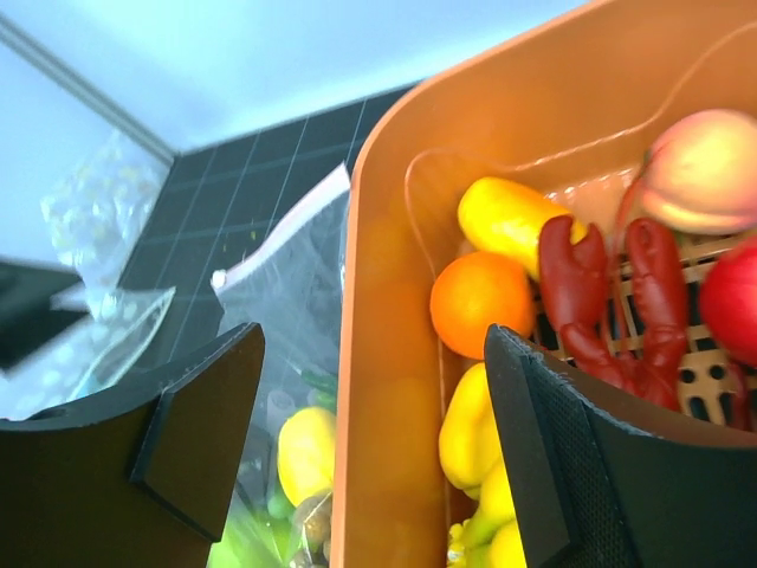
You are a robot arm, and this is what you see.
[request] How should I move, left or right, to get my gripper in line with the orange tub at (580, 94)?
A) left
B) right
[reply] B
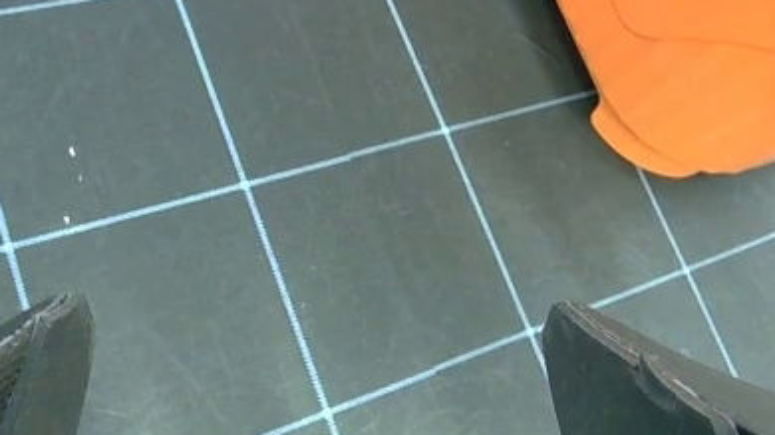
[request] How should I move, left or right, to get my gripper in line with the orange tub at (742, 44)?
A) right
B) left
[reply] A
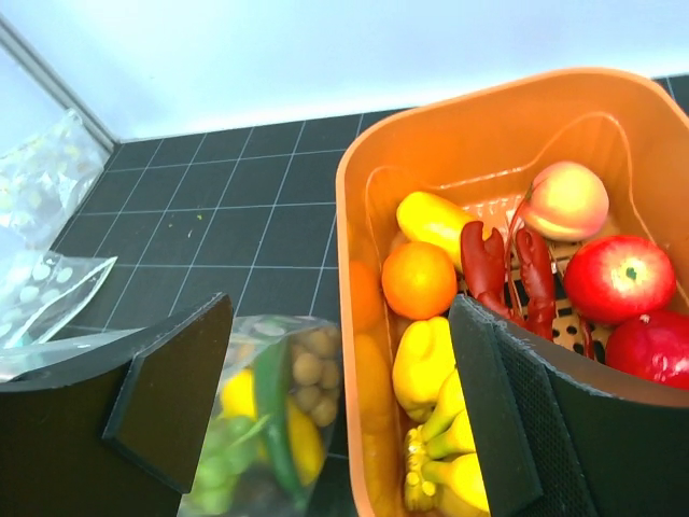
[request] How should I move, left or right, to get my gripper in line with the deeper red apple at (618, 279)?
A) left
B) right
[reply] B
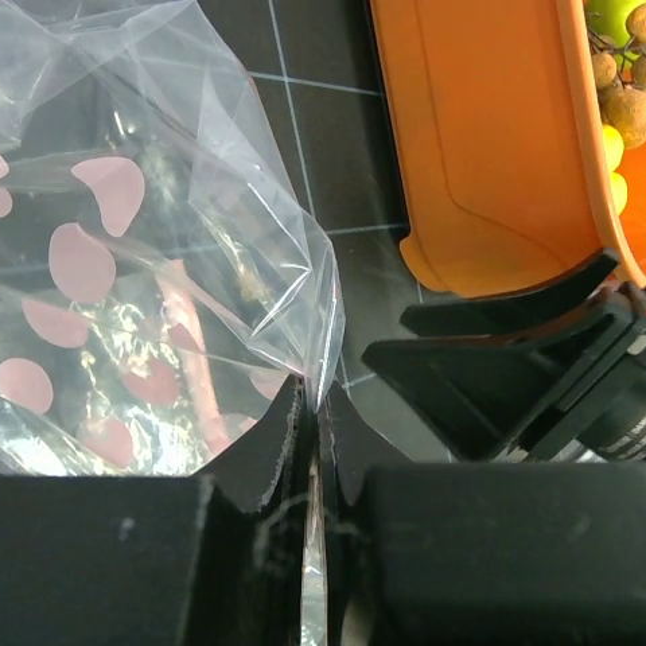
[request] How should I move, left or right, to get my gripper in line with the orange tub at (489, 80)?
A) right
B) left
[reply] A
